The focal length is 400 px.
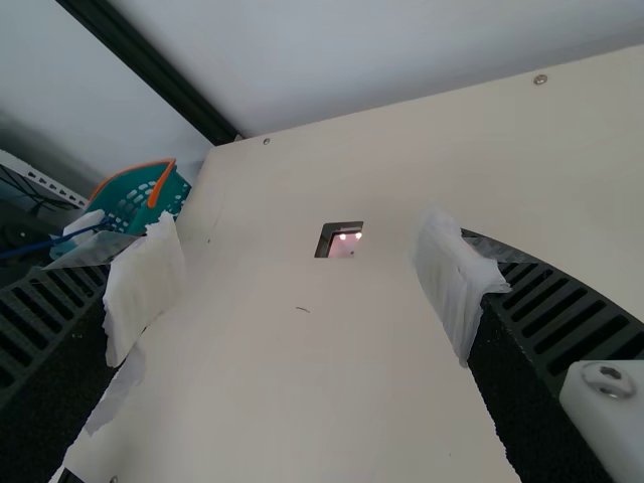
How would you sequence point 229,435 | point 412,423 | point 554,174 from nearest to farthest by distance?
1. point 412,423
2. point 554,174
3. point 229,435

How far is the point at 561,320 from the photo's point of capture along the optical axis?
6.6 cm

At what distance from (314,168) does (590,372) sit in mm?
569

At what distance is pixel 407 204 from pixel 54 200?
1.153 meters

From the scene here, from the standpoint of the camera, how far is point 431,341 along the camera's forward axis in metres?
0.380

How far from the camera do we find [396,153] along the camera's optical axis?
0.525 metres

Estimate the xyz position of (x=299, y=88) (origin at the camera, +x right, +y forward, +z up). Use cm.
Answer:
(-4.0, 67.7, 26.3)

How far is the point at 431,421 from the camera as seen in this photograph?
1.136 feet

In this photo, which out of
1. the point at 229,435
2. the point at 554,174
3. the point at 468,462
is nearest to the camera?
the point at 468,462

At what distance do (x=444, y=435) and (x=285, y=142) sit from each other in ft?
1.689

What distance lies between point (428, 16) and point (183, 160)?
2.305 ft

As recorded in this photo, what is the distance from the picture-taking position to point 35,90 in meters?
0.901

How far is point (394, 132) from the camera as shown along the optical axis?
0.545 m

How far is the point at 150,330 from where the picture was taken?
2.072 ft

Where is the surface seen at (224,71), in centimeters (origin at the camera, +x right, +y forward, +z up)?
(-17.2, 69.2, 29.8)

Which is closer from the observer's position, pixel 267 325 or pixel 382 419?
pixel 382 419

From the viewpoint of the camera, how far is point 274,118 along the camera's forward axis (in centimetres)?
76.5

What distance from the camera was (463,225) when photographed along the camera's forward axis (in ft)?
1.378

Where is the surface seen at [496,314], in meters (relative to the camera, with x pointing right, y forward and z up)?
(0.032, 0.071, -0.013)

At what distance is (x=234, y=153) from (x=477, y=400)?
0.606 m

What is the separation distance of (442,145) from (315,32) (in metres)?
0.256

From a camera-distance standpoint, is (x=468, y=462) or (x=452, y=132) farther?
(x=452, y=132)

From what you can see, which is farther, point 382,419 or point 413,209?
point 413,209
